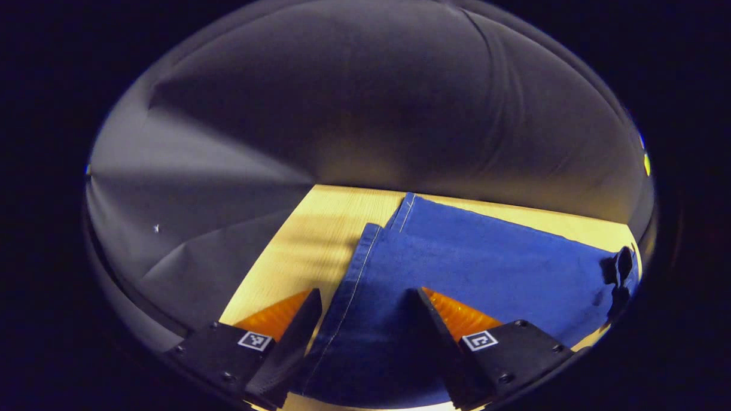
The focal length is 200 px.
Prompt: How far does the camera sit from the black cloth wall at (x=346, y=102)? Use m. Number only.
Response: 0.161

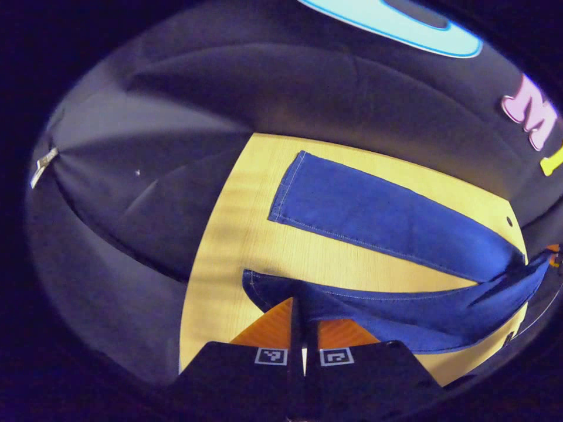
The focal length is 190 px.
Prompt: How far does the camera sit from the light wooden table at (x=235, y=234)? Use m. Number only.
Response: 0.288

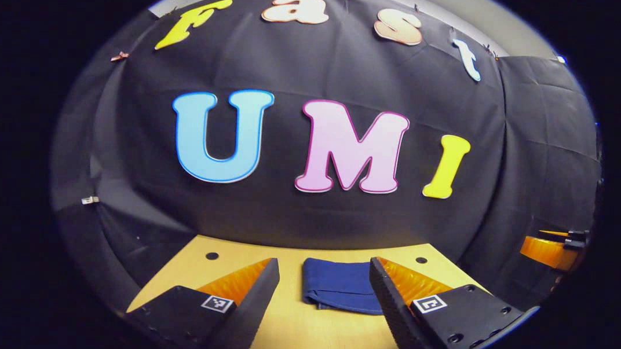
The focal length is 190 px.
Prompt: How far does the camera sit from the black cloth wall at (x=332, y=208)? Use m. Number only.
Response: 0.557

